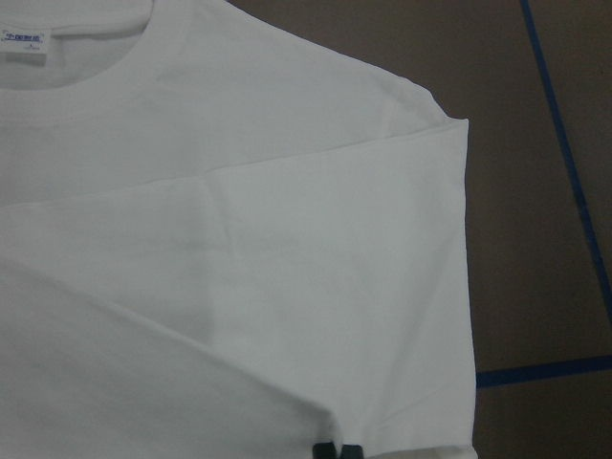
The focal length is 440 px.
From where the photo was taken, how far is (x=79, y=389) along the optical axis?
0.22 m

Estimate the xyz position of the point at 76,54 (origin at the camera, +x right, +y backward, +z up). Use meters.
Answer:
(-0.152, -0.293, 0.117)

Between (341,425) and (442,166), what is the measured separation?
0.665ft

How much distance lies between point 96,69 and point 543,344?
364 millimetres

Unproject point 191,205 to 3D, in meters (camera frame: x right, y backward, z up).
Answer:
(-0.073, -0.282, 0.017)

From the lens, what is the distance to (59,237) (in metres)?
0.25

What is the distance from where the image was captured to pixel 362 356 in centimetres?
27.4

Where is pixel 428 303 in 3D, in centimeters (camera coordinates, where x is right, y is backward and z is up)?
(7.9, -28.8, -4.6)

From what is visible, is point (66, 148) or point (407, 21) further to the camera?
point (407, 21)

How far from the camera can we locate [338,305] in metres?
0.28

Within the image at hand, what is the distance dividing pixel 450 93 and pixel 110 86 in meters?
0.26

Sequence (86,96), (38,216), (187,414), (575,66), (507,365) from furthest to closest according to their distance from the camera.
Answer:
(575,66) → (507,365) → (86,96) → (38,216) → (187,414)

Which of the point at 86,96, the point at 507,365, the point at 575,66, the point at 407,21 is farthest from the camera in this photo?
the point at 575,66

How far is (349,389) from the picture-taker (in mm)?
266

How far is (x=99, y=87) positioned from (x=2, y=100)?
2.23 inches

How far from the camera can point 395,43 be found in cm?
37.3

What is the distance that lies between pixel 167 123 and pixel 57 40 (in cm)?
9.0

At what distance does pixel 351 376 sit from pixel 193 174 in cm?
16.2

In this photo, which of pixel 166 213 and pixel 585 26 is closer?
pixel 166 213

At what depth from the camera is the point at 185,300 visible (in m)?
0.26

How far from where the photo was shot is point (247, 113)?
12.37 inches

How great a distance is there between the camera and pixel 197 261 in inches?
10.70
